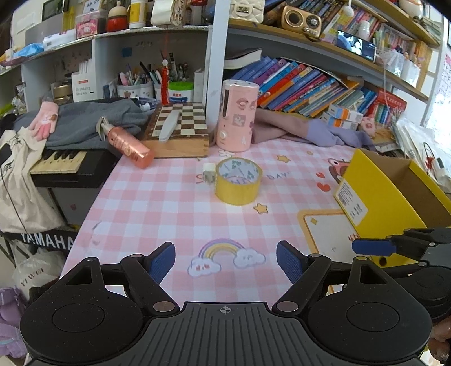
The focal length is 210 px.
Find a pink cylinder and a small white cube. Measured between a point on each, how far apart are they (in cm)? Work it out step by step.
Pink cylinder: at (236, 115), depth ~ 42.3 cm
Small white cube: at (208, 168), depth ~ 37.5 cm
Offset in the image plane ~ 13.2 cm
Depth offset = 42.3 - 37.5 = 4.8 cm
Distance = sqrt(offset in the image plane**2 + depth offset**2) = sqrt(13.2**2 + 4.8**2) = 14.0 cm
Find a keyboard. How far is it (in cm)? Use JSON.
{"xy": [59, 163], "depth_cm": 35.9}
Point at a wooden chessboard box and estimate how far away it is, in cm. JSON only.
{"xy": [180, 129], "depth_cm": 44.1}
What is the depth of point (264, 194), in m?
0.375
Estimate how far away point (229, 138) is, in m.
0.460
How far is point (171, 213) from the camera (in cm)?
31.4
